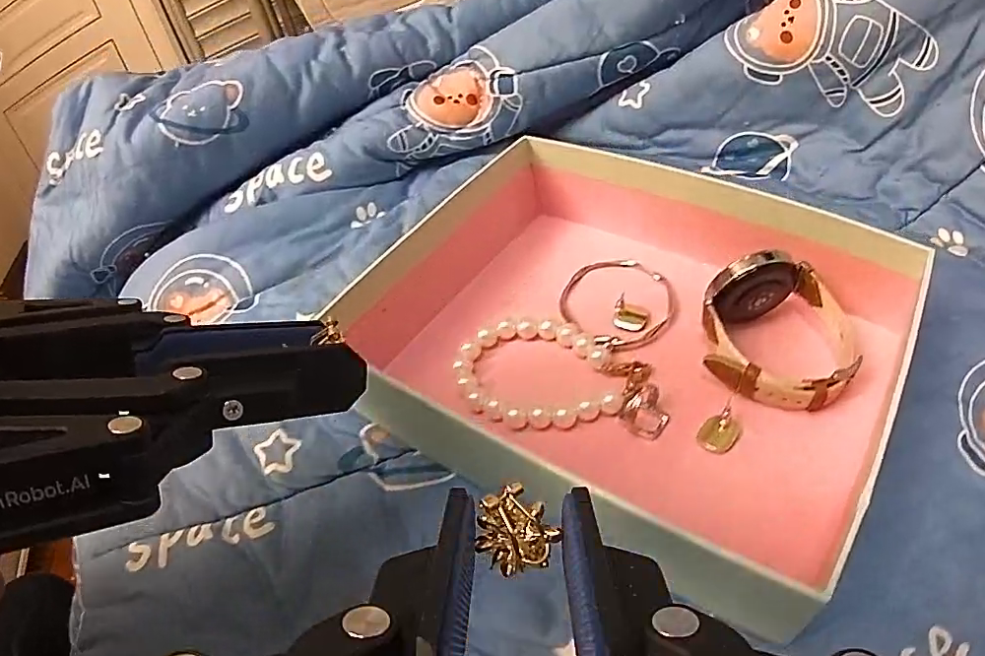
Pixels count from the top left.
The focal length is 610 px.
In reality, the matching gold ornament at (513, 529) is 2 centimeters wide.
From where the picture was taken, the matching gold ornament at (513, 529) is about 12 centimeters away.
